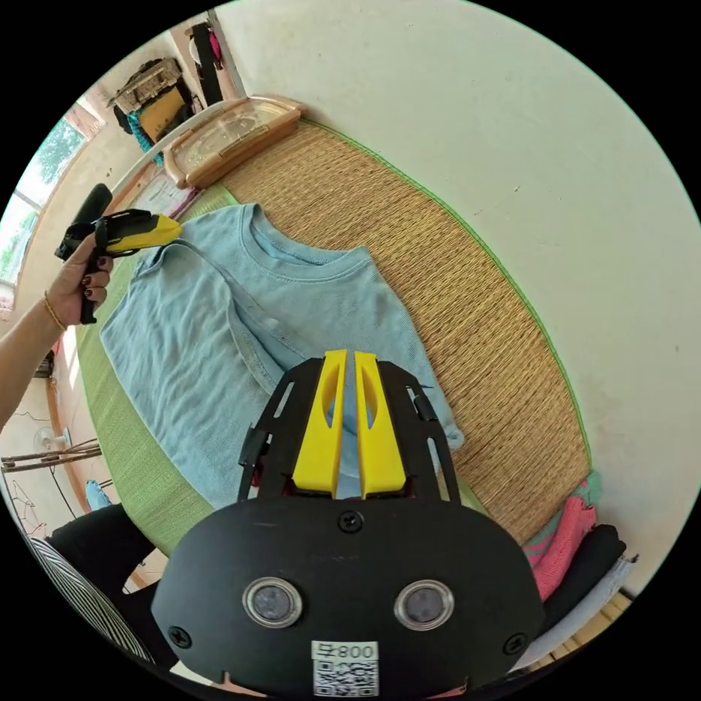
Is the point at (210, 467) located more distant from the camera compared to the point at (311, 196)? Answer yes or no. No
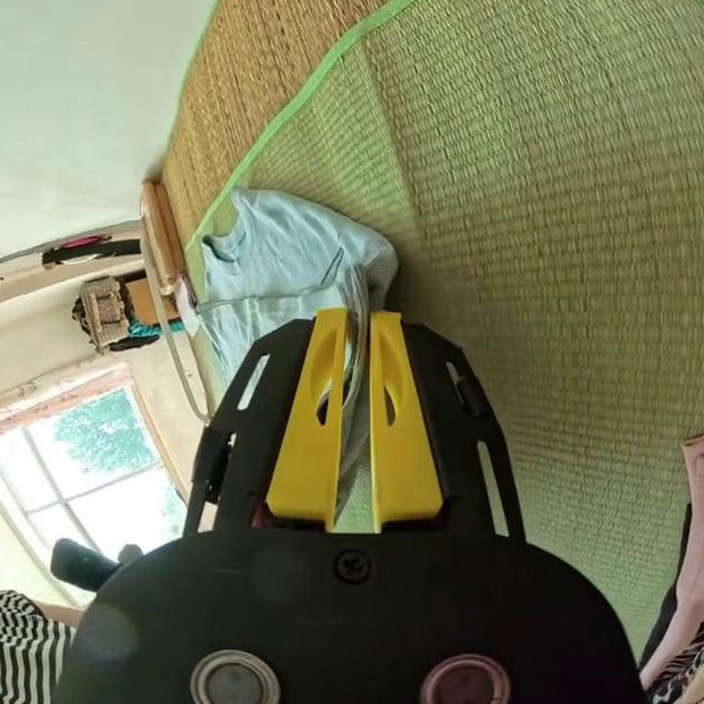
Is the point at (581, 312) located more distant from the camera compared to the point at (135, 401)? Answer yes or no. No
